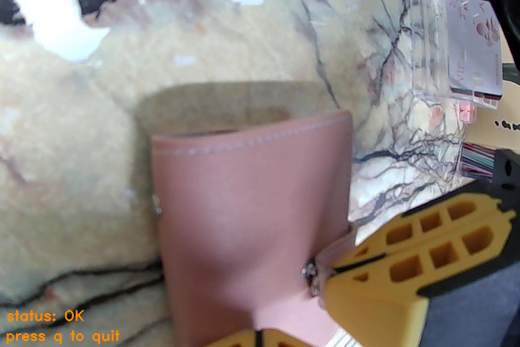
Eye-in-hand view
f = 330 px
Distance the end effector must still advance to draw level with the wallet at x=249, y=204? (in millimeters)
6 millimeters.
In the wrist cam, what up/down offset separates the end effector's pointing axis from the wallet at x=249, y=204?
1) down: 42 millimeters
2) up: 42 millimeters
2
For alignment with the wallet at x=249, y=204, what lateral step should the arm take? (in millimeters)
Right: 3 millimeters.
